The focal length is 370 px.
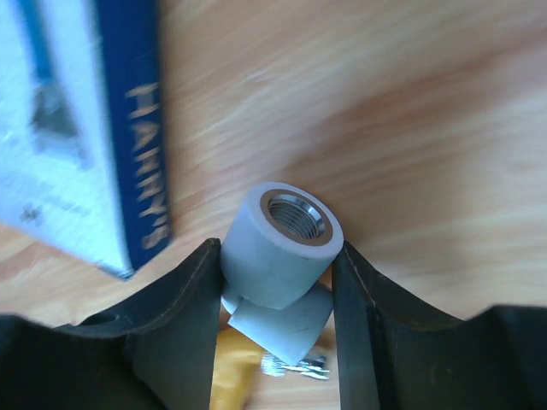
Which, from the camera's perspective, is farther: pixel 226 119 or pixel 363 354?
pixel 226 119

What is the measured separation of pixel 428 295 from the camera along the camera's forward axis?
0.142 metres

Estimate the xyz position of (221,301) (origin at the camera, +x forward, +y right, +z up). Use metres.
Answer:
(0.136, -0.019, -0.036)

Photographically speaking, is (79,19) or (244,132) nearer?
(79,19)

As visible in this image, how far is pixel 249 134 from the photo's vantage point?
0.146 metres

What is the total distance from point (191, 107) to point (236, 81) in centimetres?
2.5

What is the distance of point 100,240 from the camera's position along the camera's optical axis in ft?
0.524

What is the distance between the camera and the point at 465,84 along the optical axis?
0.108 m

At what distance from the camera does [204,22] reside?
0.439 feet

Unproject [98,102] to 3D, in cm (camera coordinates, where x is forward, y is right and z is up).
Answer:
(12.9, -6.1, 3.6)

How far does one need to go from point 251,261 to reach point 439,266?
71 millimetres

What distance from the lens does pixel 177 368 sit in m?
0.081

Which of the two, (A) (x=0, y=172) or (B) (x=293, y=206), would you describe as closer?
(B) (x=293, y=206)

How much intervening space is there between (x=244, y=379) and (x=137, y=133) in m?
0.128

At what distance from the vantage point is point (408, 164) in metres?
0.124

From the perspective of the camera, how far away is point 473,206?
0.397 ft

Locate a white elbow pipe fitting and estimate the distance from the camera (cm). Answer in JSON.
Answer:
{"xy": [282, 255], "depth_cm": 11.2}

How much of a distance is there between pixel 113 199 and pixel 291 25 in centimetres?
9.4
